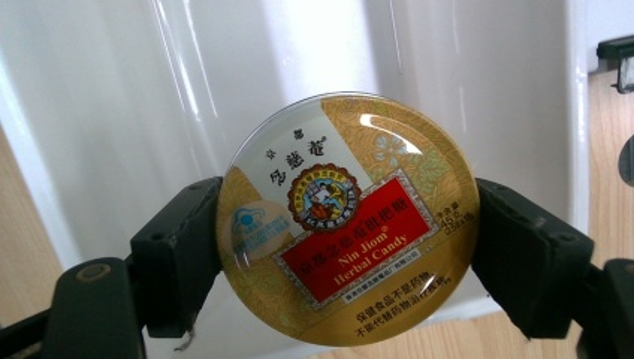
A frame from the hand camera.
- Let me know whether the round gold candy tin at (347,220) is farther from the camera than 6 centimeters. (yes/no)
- yes
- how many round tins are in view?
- Just one.
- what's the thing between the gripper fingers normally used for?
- It's normally used to hold herbal candy.
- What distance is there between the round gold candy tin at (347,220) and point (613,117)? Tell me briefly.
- approx 28.4 centimeters
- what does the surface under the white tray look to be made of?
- It looks like light wood or a wood-effect laminate.
